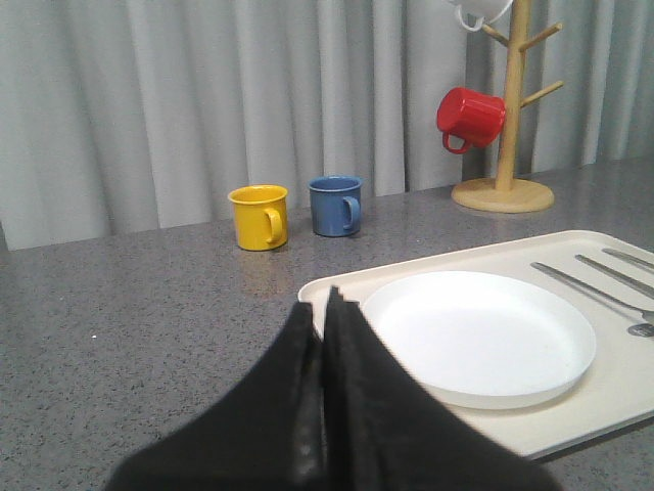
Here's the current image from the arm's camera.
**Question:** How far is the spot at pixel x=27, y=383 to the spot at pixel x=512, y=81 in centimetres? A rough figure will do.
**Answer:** About 70 centimeters.

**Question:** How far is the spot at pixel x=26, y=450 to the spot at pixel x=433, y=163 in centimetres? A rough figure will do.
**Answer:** About 71 centimeters.

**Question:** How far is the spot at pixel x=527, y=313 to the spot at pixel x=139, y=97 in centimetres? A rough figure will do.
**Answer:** About 56 centimeters.

